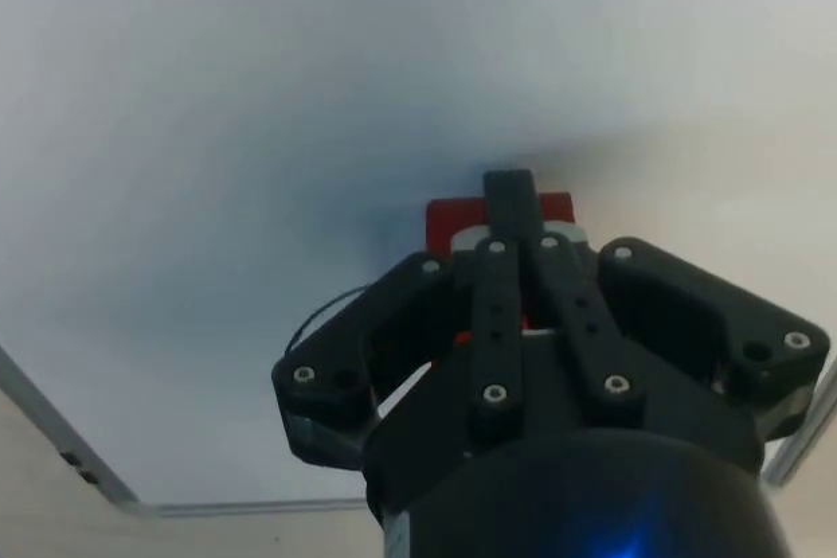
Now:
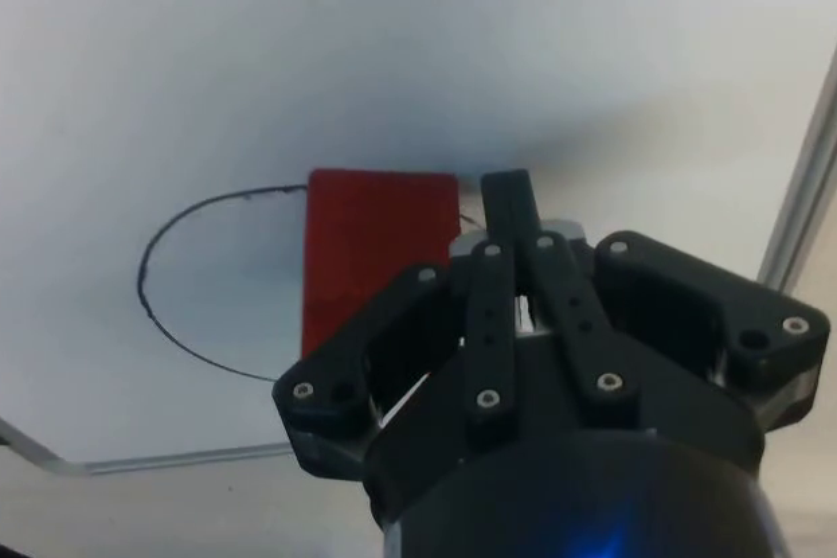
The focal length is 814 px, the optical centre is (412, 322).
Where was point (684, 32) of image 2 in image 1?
[817, 182]
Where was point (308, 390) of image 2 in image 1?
moved
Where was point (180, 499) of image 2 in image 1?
[228, 546]
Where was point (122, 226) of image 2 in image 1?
[295, 297]
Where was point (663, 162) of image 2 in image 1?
[771, 279]
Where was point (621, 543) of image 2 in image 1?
on the gripper
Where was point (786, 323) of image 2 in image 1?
moved
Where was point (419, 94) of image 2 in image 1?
[589, 211]
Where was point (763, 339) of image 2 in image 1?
moved
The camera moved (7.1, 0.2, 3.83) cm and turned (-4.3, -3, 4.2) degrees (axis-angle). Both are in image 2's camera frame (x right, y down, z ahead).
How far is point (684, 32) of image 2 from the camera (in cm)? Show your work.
Same point in image 1: (817, 182)
Lens distortion: small
Without the rotation = (817, 182) rotated by (4.3, 3, -4.2) degrees = (865, 81)
Disparity in x = 865 − 684 = 181 px
Pixels from centre = 865 − 412 = 453 px
Depth = (focal length × move right − pixels from centre × move ahead) ÷ disparity = (814 × 7.1 − 453 × 3.83) ÷ 181 = (5779.4 − 1734.99) ÷ 181 = 4044.41 ÷ 181 = 22.3 cm
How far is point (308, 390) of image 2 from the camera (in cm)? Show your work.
Same point in image 1: it moved, so can't triangulate
Depth ≈ 16.0 cm
